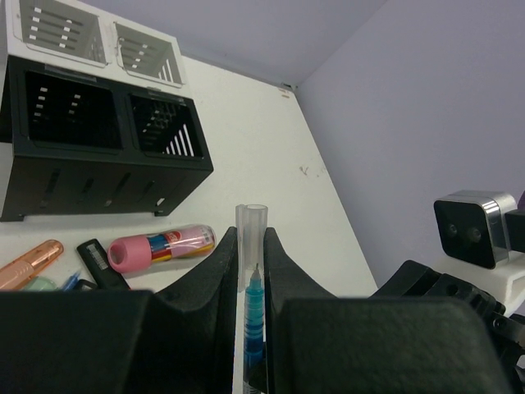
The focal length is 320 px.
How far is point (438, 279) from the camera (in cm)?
17.8
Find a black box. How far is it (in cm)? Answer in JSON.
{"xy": [74, 171], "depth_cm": 28.9}
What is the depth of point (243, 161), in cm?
62.0
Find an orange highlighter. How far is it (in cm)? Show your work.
Location: (17, 274)
Endpoints: (23, 255), (36, 274)
Size in pixels = √((36 - 23)² + (274 - 255)²) = 23 px
Real size ≈ 2.4 cm
Depth = focal length · real size / size in pixels = 320 · 2.4 / 23 = 33.4 cm
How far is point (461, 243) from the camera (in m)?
0.20
